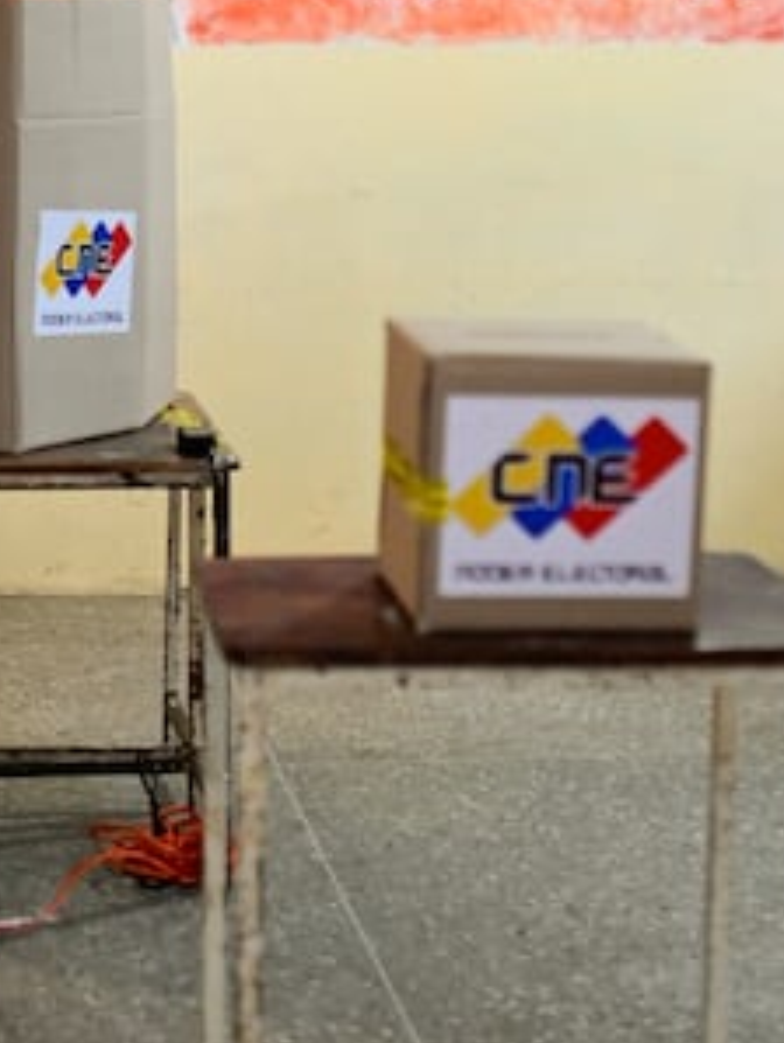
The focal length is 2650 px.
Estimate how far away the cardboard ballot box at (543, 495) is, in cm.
224.4
